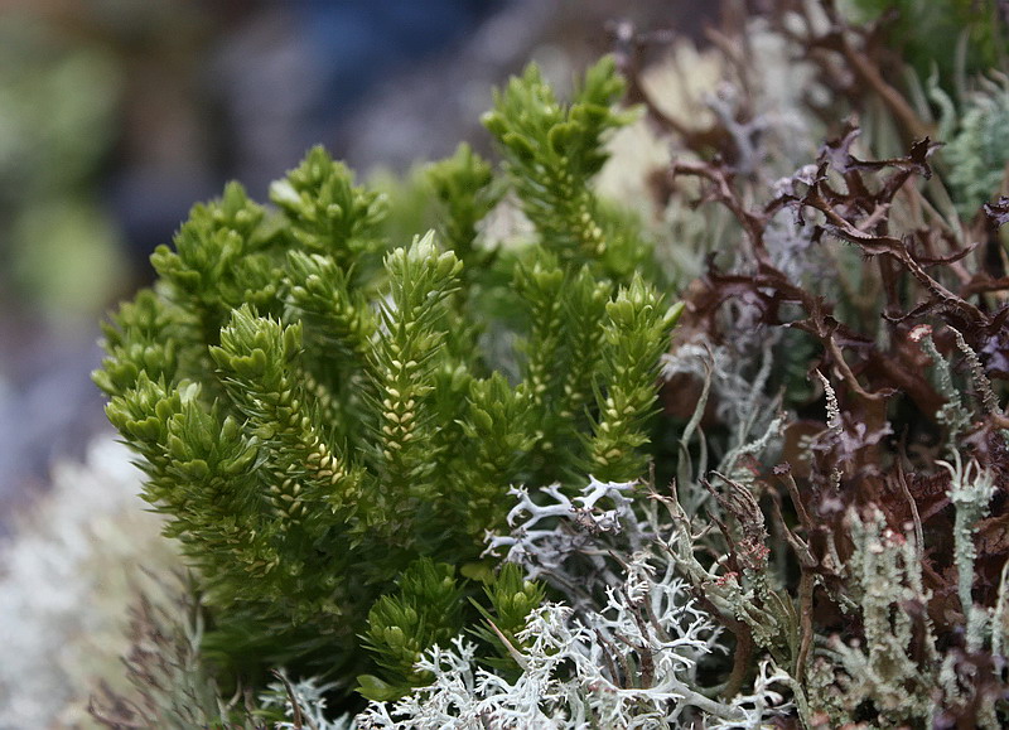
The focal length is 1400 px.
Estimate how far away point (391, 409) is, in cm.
16.8
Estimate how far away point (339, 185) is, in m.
0.18
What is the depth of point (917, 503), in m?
0.16
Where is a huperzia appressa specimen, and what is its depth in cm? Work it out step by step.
Pixel: (382, 387)
Edge pixels: (201, 589), (624, 120)
Size in the image = sqrt((624 - 201)^2 + (589 - 120)^2) = 632 px
True size ≈ 8.0 cm
Depth = focal length * true size / size in the image = 1400 * 8.0 / 632 = 17.7 cm
